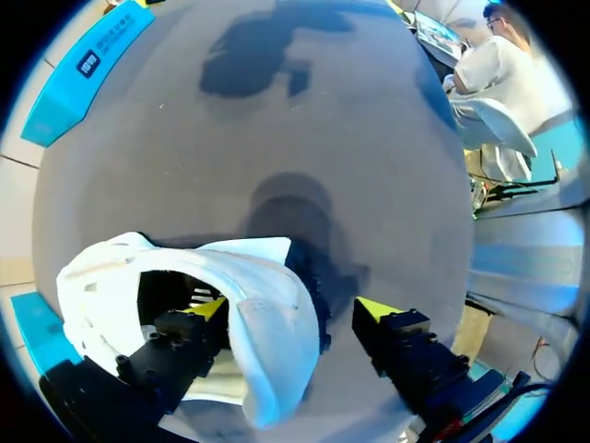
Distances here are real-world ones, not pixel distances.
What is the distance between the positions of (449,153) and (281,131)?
0.690 feet

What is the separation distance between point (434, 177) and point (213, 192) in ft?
0.760

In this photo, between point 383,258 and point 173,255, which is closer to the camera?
point 173,255

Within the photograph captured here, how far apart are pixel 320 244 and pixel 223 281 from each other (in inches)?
4.22

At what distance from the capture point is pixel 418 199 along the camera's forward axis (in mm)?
170

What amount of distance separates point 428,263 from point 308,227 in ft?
0.443

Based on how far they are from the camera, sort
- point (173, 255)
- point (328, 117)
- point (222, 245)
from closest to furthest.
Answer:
1. point (173, 255)
2. point (222, 245)
3. point (328, 117)

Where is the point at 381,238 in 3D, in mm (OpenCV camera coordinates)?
(80, 11, 166)

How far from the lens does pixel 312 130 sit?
16.8 cm

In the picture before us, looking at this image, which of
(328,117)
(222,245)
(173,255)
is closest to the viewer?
(173,255)

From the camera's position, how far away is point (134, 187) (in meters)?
0.156

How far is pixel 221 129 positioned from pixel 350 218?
0.148 metres

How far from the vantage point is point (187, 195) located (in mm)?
159

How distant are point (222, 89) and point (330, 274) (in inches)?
8.75

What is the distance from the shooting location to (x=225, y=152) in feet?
0.535

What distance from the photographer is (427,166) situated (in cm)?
17.3

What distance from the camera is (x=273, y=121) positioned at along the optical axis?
6.57 inches

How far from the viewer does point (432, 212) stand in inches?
6.72

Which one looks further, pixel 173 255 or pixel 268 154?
pixel 268 154

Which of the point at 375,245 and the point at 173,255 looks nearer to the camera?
the point at 173,255

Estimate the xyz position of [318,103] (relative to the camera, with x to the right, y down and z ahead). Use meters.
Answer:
(0.025, -0.125, 0.170)

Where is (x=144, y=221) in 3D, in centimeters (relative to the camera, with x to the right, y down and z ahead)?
(-15.1, -0.5, 15.5)

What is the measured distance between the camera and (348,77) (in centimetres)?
17.5
